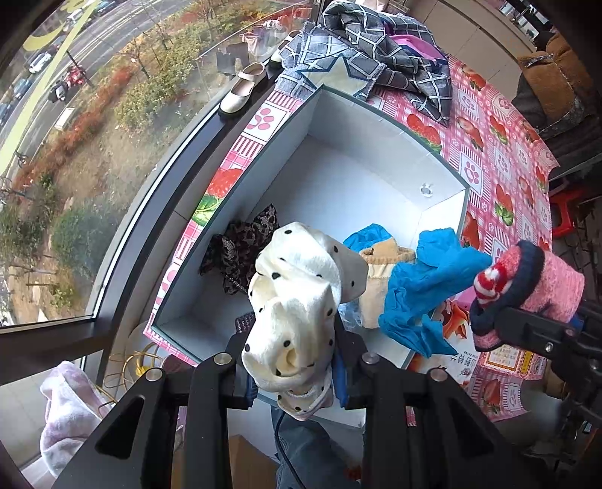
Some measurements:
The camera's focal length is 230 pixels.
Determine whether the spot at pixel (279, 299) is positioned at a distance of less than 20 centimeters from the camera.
Yep
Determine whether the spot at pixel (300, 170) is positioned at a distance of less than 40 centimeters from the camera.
Yep
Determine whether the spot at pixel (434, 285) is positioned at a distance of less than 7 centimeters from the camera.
Nope
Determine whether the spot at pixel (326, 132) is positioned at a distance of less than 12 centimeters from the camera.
Nope
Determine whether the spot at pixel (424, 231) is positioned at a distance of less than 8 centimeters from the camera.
Nope
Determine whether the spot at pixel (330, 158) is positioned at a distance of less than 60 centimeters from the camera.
Yep
